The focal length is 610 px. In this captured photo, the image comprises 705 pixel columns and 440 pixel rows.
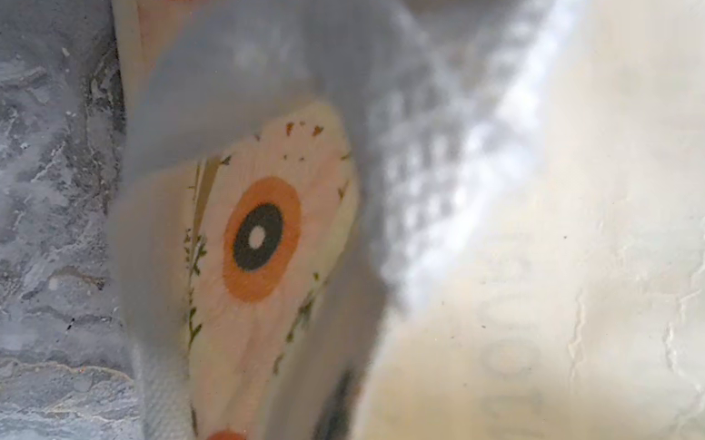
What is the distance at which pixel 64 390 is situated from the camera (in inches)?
10.60

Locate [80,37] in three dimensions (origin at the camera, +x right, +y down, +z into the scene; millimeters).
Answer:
(-130, -79, 287)

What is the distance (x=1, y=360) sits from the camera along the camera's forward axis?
256mm

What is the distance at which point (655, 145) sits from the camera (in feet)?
0.71

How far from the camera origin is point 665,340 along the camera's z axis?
0.24m

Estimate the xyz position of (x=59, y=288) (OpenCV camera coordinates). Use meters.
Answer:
(-0.140, 0.031, 0.272)

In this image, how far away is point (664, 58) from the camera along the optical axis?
20.6 centimetres

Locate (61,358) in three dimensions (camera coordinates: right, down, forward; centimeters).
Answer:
(-13.9, 6.2, 27.0)

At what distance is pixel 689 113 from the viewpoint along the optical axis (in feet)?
0.71

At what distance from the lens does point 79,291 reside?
0.28 m

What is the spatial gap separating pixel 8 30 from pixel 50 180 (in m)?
0.06

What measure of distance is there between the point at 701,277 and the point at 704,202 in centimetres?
2.7

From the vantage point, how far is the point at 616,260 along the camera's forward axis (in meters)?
0.23

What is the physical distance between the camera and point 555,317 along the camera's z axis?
230 mm
